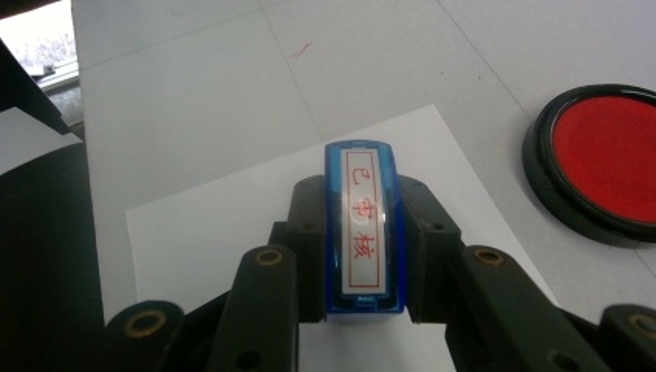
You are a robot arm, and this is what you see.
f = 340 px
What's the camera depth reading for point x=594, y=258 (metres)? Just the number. 0.127
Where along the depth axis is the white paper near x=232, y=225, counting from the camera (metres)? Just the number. 0.142
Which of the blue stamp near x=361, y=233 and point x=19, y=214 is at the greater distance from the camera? point x=19, y=214
